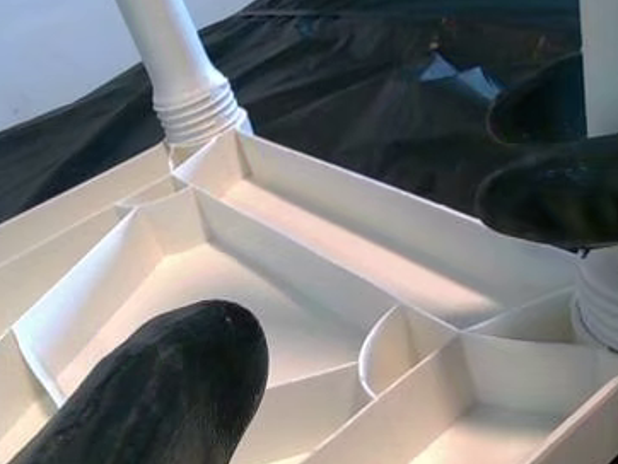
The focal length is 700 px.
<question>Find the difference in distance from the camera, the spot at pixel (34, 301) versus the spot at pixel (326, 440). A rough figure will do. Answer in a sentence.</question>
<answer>It's 14 centimeters deeper.</answer>
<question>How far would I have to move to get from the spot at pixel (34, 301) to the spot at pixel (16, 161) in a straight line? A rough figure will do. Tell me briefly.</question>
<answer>Roughly 25 centimeters in a straight line.</answer>
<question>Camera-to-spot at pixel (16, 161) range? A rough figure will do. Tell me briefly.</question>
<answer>52 centimeters.</answer>
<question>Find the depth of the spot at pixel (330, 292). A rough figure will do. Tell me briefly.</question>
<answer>About 24 centimeters from the camera.</answer>
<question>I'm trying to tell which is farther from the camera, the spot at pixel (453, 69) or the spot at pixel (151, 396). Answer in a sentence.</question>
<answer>I think the spot at pixel (453, 69).</answer>
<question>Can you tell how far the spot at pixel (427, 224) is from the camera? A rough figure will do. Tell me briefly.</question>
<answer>Around 24 centimeters.</answer>
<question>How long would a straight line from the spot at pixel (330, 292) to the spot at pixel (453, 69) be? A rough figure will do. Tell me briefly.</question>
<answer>roughly 22 centimeters</answer>
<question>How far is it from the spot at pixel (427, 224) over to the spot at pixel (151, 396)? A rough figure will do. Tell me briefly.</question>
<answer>18 centimeters</answer>
